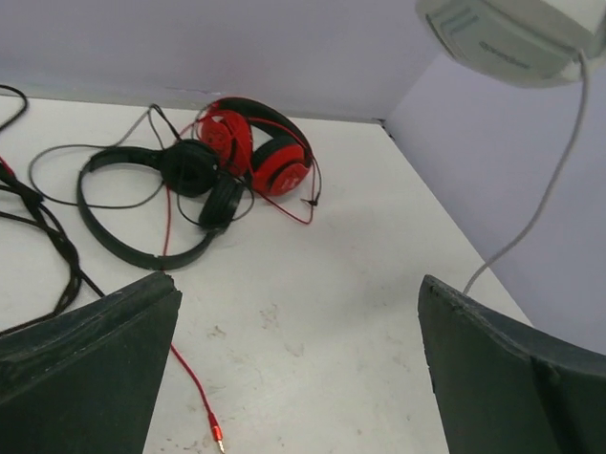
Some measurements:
From the camera's view, can you rule out the black headphones located at (184,164) being to the left of the red headphones located at (275,166)?
No.

Imagine looking back at the camera from the far side of the scene. Would the black headphones located at (184,164) be on your right or left compared to the red headphones located at (275,166)?
Right.

